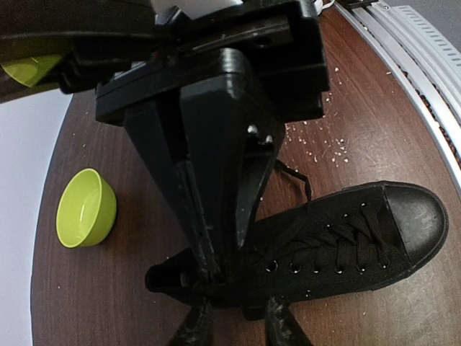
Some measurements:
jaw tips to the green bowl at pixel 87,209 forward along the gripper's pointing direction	21.1 centimetres
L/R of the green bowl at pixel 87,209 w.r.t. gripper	left
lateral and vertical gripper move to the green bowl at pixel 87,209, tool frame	left 23.3 centimetres, down 8.7 centimetres
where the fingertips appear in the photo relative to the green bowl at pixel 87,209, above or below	below
